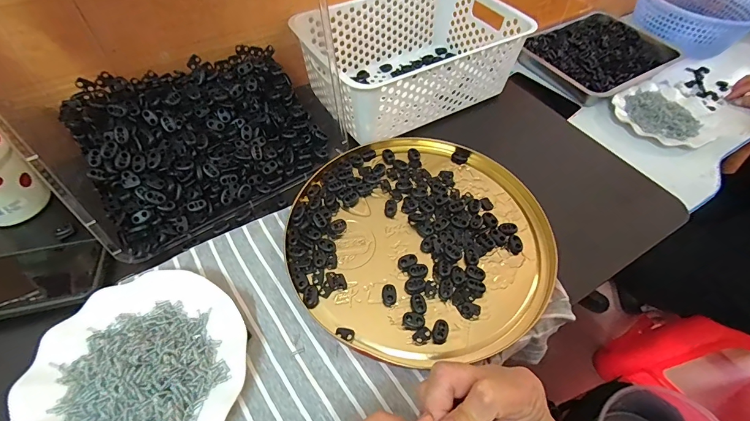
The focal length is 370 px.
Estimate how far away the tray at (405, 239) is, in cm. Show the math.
Endpoints: (284, 254), (557, 254)
True size ≈ 31.6 cm
Apparent size = 557 - 284 = 273 px
Distance = focal length * true size / apparent size = 370 * 31.6 / 273 = 42.8 cm
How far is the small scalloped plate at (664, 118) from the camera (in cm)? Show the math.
Endpoints: (613, 96), (716, 137)
True size ≈ 21.4 cm
Apparent size = sqrt((716 - 613)^2 + (137 - 96)^2) = 111 px
Distance = focal length * true size / apparent size = 370 * 21.4 / 111 = 71.3 cm
